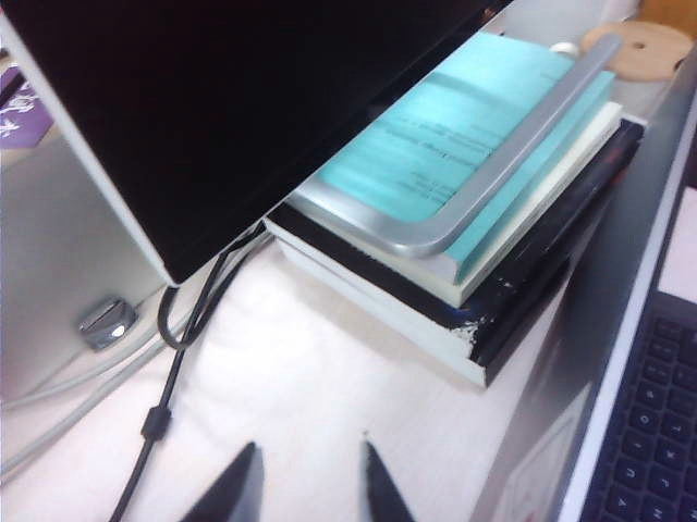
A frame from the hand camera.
<question>what's the side-to-side gap from the fingers to the black keyboard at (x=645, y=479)
[1] 0.178 meters to the left
[2] 0.178 meters to the right</question>
<answer>2</answer>
<question>find the forward offset of the black keyboard from the fingertips along the tool axis
[1] 0.223 meters
[2] 0.380 meters
[3] 0.648 meters
[4] 0.131 meters</question>
<answer>4</answer>
